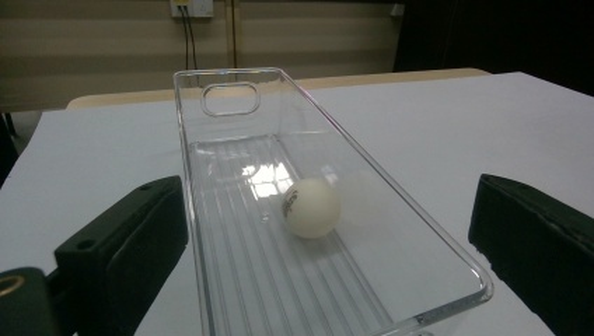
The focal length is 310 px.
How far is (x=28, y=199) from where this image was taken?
0.776ft

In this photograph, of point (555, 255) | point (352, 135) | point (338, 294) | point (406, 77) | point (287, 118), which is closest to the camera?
point (555, 255)

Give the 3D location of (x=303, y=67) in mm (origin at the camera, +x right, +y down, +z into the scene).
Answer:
(33, -542, 1638)

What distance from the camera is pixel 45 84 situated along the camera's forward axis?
1259mm

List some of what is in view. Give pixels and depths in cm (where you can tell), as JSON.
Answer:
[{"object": "small smooth off-white ball", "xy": [313, 209], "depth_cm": 19.3}, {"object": "long clear plastic tray", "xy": [231, 105]}]

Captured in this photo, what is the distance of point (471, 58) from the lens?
1246 mm

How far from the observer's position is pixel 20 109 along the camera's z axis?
4.202 feet

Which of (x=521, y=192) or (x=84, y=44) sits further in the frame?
(x=84, y=44)

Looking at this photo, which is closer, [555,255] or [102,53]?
[555,255]

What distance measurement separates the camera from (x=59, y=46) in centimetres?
120.6

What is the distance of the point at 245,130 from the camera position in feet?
1.06

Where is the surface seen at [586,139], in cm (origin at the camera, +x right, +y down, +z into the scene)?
(36.6, -3.7, 38.3)

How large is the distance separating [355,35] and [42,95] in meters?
1.50

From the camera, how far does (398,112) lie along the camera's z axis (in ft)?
1.34

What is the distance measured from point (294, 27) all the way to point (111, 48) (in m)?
0.83

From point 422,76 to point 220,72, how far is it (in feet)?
1.53

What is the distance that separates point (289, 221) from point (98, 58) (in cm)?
144.8

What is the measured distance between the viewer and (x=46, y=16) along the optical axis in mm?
1145
